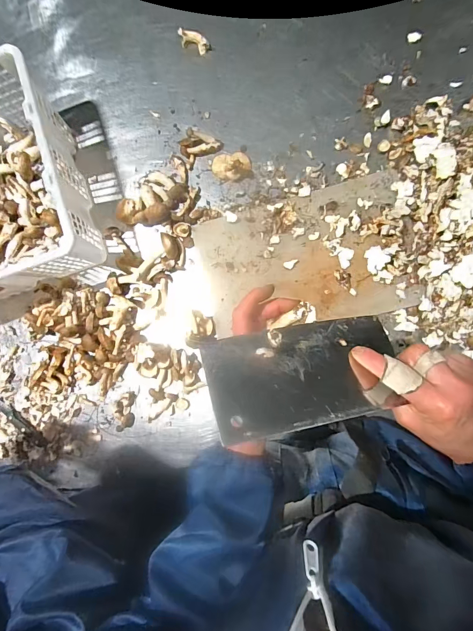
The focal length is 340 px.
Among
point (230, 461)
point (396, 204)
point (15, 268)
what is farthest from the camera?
point (396, 204)

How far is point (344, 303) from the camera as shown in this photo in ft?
2.021

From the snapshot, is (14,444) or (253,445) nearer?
(253,445)

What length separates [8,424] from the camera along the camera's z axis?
26.92 inches

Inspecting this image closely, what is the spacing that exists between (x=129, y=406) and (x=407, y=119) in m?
0.751

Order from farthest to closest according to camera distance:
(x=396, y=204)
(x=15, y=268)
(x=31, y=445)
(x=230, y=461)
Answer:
(x=31, y=445)
(x=396, y=204)
(x=15, y=268)
(x=230, y=461)

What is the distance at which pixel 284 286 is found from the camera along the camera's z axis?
24.95 inches

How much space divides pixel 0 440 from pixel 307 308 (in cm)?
69.5

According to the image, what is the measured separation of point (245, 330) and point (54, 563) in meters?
0.322

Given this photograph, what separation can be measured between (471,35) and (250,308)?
742 mm

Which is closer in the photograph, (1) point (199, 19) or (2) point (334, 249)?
(2) point (334, 249)

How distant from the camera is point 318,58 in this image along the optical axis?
66.3cm

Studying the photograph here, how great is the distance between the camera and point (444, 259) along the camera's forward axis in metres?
0.576

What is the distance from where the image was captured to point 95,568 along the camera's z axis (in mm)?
372

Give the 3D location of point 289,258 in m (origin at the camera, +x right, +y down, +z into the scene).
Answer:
(0.099, -0.105, 0.627)

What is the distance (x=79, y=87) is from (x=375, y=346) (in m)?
0.812

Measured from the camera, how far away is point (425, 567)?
0.778ft

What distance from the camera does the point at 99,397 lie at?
0.663 meters

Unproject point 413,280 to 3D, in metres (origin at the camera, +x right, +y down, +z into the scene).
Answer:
(0.316, -0.063, 0.602)

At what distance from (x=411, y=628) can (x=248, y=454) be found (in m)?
0.175

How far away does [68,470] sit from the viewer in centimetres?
66.7

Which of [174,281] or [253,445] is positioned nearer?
[253,445]

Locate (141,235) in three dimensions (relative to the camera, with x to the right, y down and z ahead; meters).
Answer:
(-0.193, -0.163, 0.690)
